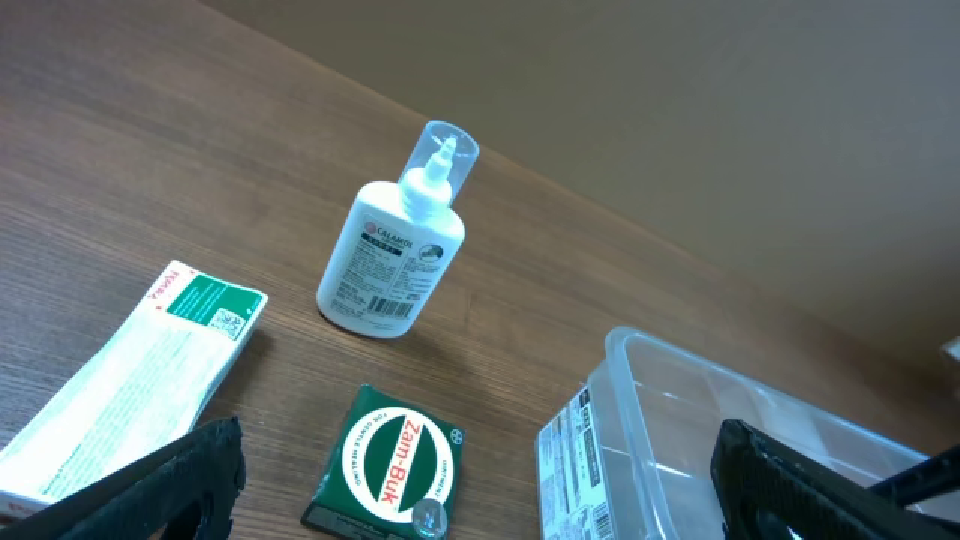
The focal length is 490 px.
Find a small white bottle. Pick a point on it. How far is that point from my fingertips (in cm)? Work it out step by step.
Where the fingertips would meet: at (478, 444), depth ≈ 9.5 cm
Small white bottle: at (401, 237), depth ≈ 25.9 cm
Forward = object depth − fingertip depth = 25.9 − 9.5 = 16.4 cm
Right of the fingertips ≈ -4.3 cm
Down from the fingertips ≈ -5.2 cm
Distance = √(forward² + right² + down²) = √(16.4² + (-4.3)² + (-5.2)²) = 17.7 cm
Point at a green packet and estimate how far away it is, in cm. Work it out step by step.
Pixel: (395, 456)
Edge pixels: (332, 453), (452, 505)
Span in the image = √((452 − 332)² + (505 − 453)²) = 131 px
Actual span ≈ 6.1 cm
Depth = focal length × actual span / span in the image = 490 × 6.1 / 131 = 22.8 cm
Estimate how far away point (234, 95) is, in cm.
43.0
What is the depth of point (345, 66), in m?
0.562
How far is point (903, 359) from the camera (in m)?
0.823
